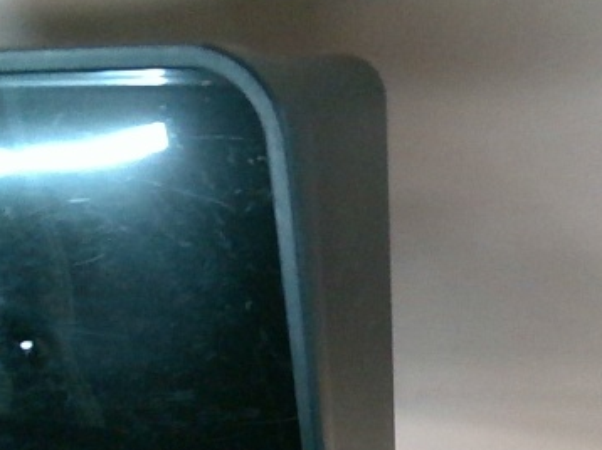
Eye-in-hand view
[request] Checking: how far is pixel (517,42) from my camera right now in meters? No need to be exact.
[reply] Around 0.25 meters
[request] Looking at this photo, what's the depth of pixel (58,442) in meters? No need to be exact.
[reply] Around 0.27 meters
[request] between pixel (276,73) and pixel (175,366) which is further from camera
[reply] Pixel (175,366)
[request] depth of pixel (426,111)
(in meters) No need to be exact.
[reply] Around 0.27 meters
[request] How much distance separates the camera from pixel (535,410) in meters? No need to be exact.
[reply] Around 0.33 meters
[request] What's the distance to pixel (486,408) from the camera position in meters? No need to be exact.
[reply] Around 0.34 meters
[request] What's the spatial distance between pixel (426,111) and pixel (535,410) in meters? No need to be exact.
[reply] Around 0.17 meters
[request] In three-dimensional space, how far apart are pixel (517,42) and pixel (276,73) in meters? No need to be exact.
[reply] Around 0.17 meters
